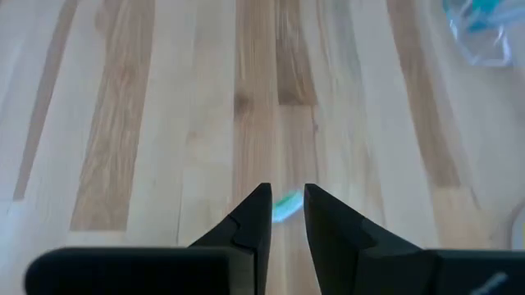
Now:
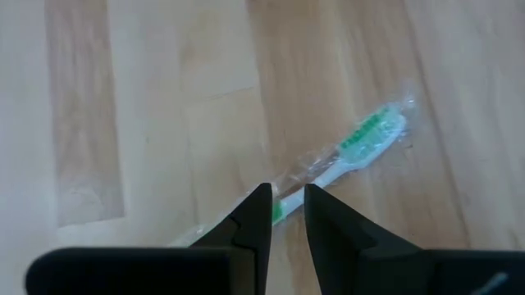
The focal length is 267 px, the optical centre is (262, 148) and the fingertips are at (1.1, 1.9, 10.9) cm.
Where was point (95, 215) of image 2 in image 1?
[102, 226]
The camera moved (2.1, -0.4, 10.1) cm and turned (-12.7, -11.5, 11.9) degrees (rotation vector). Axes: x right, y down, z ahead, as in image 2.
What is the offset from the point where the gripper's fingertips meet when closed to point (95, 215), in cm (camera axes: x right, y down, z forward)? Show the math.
Match in image 1: (102, 226)
Lens distortion: small
Corrected for the turn = (102, 226) rotated by (12.7, 11.5, -11.9) degrees = (184, 183)
Parallax in x = 184 - 95 = 89 px
Pixels from centre = 184 - 262 = -78 px
Depth = (focal length * move right - pixels from centre * move ahead) / parallax = (267 * 2.1 - (-78) * 10.1) / 89 = (560.7 - (-787.8)) / 89 = 1348.5 / 89 = 15.2 cm
Right of the camera = (x - centre x) * depth / focal length = (95 - 262) * 15.2 / 267 = -9.5 cm
Down from the camera = (y - centre y) * depth / focal length = (215 - 148) * 15.2 / 267 = 3.8 cm
From the fingertips = (right, down, depth) - fingertips = (-9.5, 3.8, 15.2) - (1.1, 1.9, 10.9) = (-10.6, 1.9, 4.3) cm
Between the fingers? no
